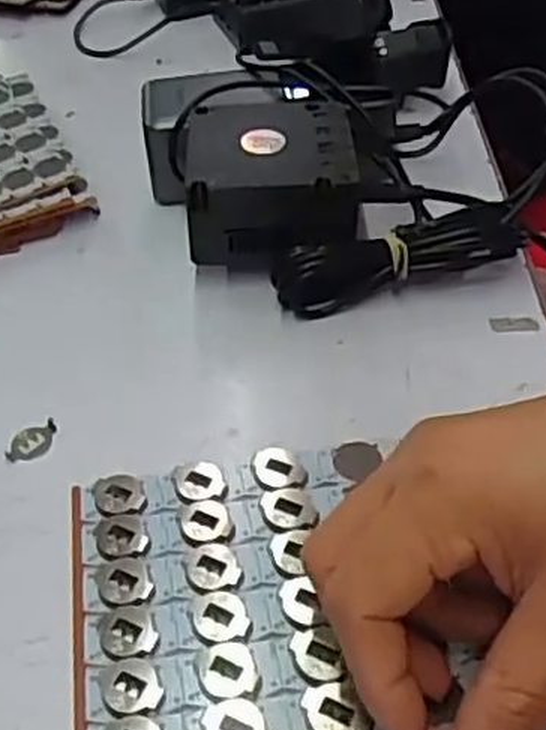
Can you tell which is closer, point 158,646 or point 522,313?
point 158,646

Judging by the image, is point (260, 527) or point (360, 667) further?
point (260, 527)

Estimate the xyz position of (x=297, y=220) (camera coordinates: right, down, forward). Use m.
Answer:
(0.011, -0.064, 0.386)

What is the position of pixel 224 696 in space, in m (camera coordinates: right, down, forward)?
(-0.015, 0.099, 0.275)

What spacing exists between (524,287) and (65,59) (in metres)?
0.367

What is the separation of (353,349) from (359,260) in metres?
0.040

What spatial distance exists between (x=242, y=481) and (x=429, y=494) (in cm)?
10.6

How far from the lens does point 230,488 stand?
13.00 inches

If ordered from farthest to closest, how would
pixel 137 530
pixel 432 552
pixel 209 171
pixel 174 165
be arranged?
pixel 174 165, pixel 209 171, pixel 137 530, pixel 432 552

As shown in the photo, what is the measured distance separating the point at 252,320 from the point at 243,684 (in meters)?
0.173

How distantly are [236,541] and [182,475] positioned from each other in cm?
3.4

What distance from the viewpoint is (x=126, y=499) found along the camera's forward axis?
326mm

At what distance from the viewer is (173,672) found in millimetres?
283

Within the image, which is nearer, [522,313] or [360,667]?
[360,667]

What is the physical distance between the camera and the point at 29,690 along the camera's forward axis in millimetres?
284

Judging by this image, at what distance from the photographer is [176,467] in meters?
0.336

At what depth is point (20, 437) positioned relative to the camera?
35.4 centimetres

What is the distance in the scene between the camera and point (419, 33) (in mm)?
488

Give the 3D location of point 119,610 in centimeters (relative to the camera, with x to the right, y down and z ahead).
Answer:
(-5.1, 8.0, 29.6)

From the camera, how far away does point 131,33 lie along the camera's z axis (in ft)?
1.987

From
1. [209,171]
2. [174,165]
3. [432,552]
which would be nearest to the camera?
[432,552]

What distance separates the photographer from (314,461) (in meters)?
0.340

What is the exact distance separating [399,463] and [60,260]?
9.67 inches
